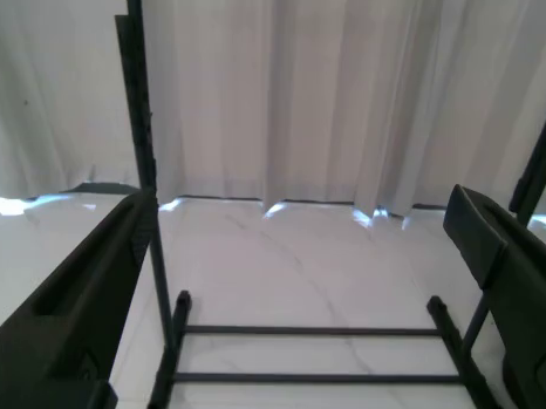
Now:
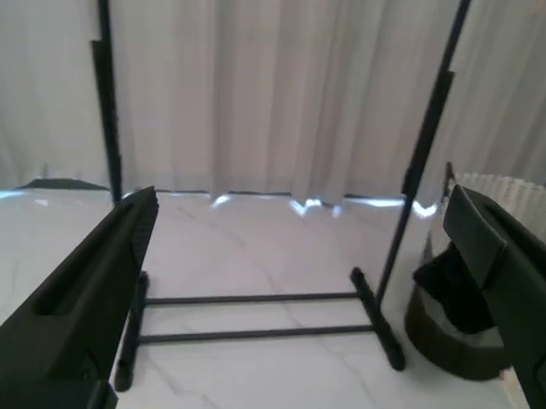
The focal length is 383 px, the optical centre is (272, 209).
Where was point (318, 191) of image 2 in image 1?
[385, 200]
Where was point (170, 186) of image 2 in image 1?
[220, 193]
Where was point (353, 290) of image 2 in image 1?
[432, 326]
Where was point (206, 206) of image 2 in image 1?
[259, 216]
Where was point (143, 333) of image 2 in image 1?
[180, 369]
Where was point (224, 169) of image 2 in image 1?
[278, 174]
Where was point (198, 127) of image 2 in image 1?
[252, 127]
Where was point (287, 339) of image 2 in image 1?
[352, 387]
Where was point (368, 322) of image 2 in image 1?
[455, 372]
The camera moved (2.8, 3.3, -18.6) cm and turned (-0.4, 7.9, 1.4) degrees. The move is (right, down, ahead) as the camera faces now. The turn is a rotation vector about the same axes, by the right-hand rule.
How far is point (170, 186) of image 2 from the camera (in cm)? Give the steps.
In image 1: (220, 193)
Lens distortion: small
With the camera's turn undone = (220, 193) rotated by (0.4, -7.9, -1.4) degrees = (164, 192)
Parallax in x = 164 - 170 = -6 px, too small to triangulate
Depth by eye: about 174.9 cm
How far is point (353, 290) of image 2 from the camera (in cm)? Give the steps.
In image 1: (432, 326)
Lens distortion: small
With the camera's turn undone = (432, 326) rotated by (0.4, -7.9, -1.4) degrees = (375, 315)
Parallax in y = 315 - 290 = 25 px
Pixels from centre = 315 - 209 = 106 px
Depth = (focal length * move down - pixels from centre * move ahead) / parallax = (383 * 3.3 - 106 * (-18.6)) / 25 = (1263.9 - (-1971.6)) / 25 = 3235.5 / 25 = 129.4 cm
